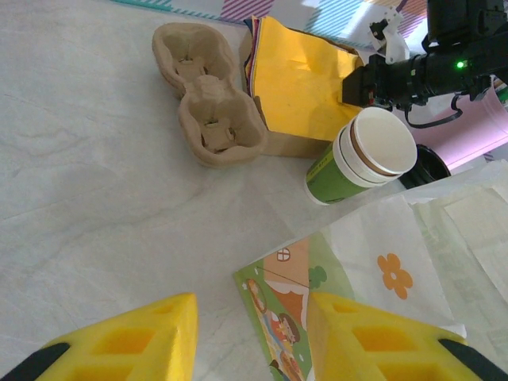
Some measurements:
**With an aperture of 3.9 in, is the gripper too narrow for the coffee? Answer yes or no.**
No

**Taking the coffee as the reference, is the dark round lid farther or closer from the camera's point of view?**
Farther

